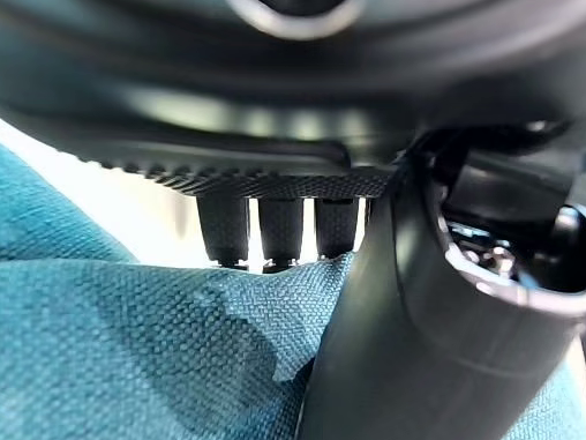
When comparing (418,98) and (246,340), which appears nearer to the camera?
(418,98)

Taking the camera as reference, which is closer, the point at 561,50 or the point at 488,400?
the point at 561,50

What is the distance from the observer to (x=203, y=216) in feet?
0.364

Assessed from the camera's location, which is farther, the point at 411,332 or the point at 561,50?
the point at 411,332

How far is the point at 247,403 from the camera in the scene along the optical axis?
0.320 feet

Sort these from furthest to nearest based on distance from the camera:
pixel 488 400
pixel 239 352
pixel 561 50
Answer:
pixel 239 352 > pixel 488 400 > pixel 561 50

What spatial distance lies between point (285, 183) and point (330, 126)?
2.6 centimetres

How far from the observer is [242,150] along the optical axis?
6.9 centimetres

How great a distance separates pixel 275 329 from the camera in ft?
0.338

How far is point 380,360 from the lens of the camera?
75mm

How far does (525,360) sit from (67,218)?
11.5 cm

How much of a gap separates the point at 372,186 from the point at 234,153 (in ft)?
0.108

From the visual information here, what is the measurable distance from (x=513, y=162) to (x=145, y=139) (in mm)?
69

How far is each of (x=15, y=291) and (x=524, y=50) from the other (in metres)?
0.112

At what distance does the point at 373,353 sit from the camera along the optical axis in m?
0.077

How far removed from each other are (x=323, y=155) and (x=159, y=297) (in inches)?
2.48

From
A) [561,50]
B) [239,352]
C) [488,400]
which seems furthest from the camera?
[239,352]

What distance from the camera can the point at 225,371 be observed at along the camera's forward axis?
0.098m

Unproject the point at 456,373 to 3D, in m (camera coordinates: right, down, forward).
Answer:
(0.032, 0.030, 0.065)

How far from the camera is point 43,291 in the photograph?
0.296 ft

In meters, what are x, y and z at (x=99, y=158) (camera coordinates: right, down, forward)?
(-0.040, -0.013, 0.077)

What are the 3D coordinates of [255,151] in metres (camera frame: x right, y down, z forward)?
(-0.007, -0.013, 0.069)

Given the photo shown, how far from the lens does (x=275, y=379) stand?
10.0 cm
